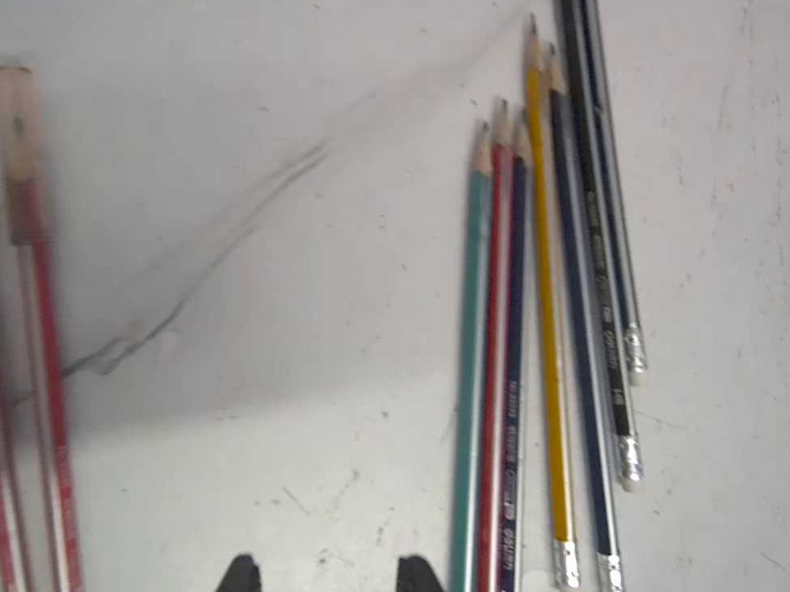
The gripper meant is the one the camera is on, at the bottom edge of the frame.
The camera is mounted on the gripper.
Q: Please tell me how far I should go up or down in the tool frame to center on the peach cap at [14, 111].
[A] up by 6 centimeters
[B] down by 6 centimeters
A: A
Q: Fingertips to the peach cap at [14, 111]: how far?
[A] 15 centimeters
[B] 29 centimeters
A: A
